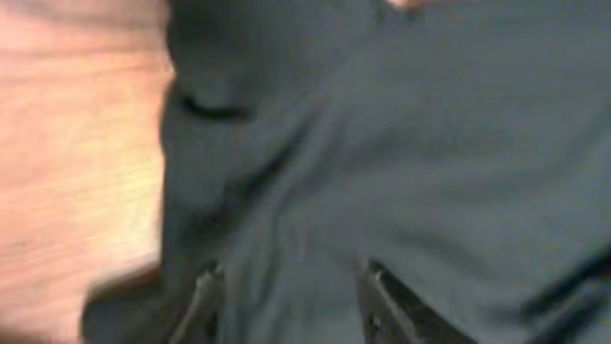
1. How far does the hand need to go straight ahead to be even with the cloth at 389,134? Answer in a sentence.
The forward distance from the fingertips along the approach axis to the cloth at 389,134 is 167 mm.
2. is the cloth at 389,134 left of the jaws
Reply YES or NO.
NO.
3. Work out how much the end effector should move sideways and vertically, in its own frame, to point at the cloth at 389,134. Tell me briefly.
Move the gripper 74 mm right and 23 mm down.
